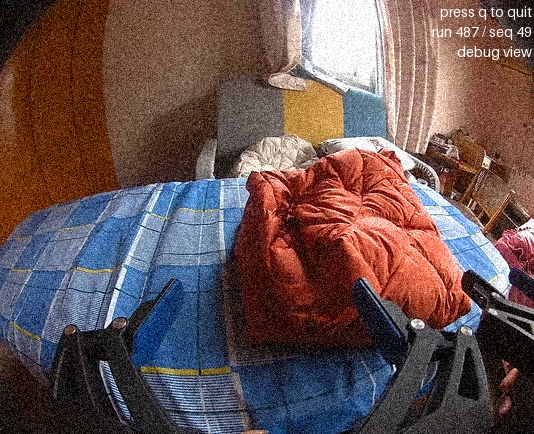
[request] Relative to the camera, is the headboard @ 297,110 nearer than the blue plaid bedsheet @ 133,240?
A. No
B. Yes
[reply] A
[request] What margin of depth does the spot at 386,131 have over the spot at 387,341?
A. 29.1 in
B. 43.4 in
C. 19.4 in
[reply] B
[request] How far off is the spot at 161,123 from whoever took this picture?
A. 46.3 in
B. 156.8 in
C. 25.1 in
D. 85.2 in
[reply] A
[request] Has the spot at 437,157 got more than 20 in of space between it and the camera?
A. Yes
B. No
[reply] A
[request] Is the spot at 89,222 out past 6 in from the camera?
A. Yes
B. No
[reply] A
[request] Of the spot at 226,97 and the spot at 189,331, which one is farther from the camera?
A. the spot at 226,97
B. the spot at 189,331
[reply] A
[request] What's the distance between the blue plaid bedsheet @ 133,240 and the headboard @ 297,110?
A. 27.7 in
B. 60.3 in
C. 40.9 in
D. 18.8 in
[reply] C
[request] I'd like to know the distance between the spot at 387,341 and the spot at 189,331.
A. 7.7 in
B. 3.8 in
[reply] A
